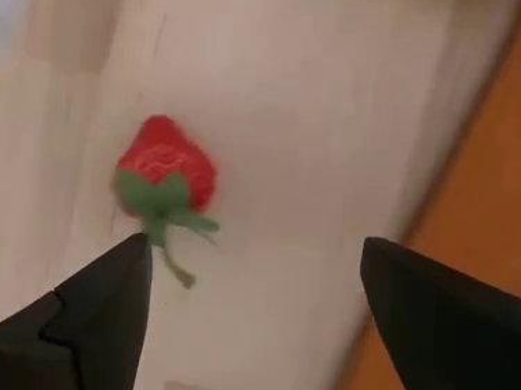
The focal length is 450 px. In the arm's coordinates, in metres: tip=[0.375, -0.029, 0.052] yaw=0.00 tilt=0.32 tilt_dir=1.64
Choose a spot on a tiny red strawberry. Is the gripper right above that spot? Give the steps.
Tiny red strawberry: at (166, 175)
Where the gripper would land: (240, 223)
Gap right in the picture ≈ -0.023 m
Gap up in the picture ≈ 0.018 m
Picture right, in the arm's axes = (cos(yaw), sin(yaw)) = (cos(0.00), sin(0.00)) = (1.000, 0.000)
Picture up, in the arm's axes = (-sin(yaw), cos(yaw)) = (0.000, 1.000)
Move = gap right · picture right + gap up · picture up = -0.023 · (1.000, 0.000) + 0.018 · (0.000, 1.000) = (-0.023, 0.018) m
New position = tip + move = (0.375, -0.029) + (-0.023, 0.018) = (0.352, -0.011) m
Length of the move = √((-0.023)² + 0.018²) = 0.029 m
Lined up (within 0.02 m)? 0.029 ≥ 0.02, so no
